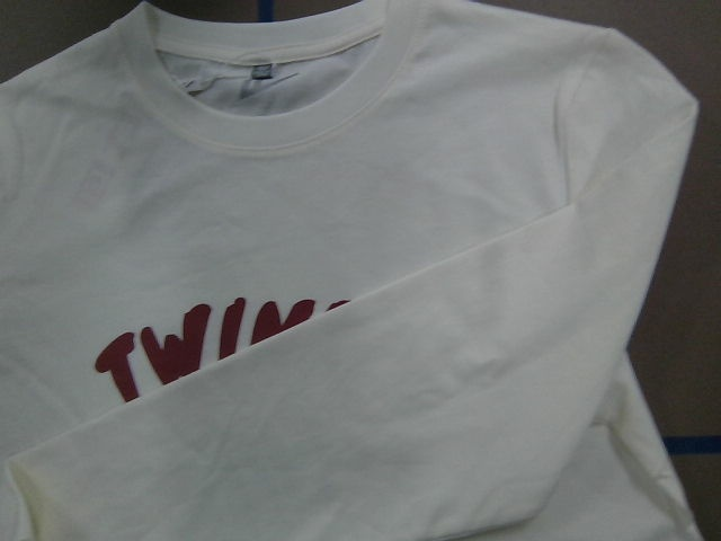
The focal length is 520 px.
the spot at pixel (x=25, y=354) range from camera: 34 centimeters
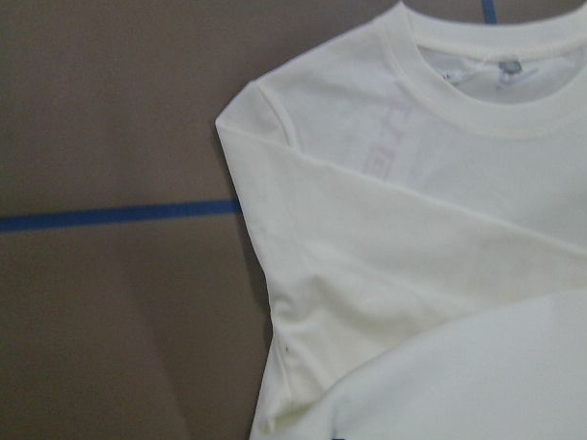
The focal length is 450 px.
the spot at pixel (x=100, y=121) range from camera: 32 centimeters
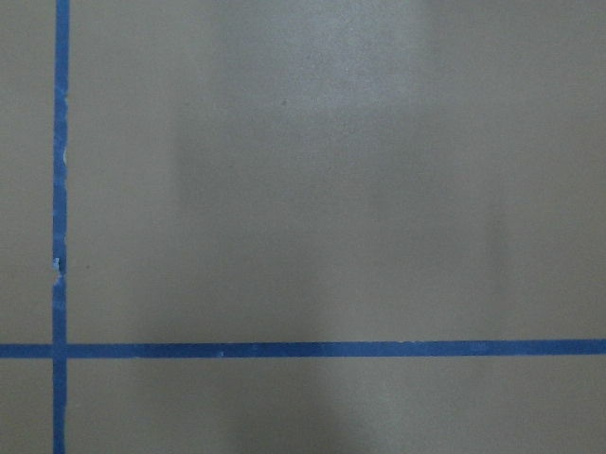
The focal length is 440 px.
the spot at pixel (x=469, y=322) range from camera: 29 centimeters
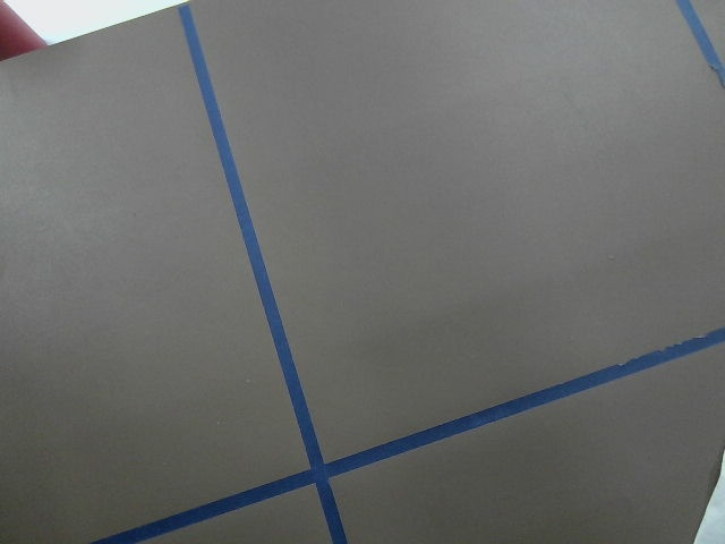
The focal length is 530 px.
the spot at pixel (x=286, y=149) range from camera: 42 centimeters
